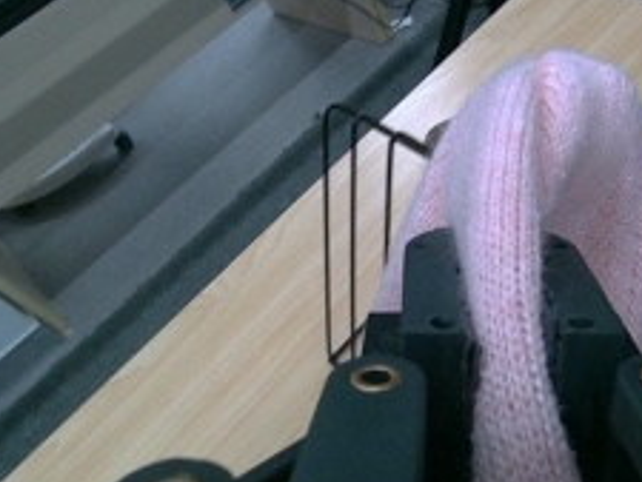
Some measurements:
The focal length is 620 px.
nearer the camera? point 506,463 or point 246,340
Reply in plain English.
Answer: Point 506,463 is in front.
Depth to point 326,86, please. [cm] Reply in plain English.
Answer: I'd say 176.4 cm.
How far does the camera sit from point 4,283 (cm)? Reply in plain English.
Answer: Maybe 143.4 cm.
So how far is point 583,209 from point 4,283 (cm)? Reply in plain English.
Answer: Around 149.8 cm.
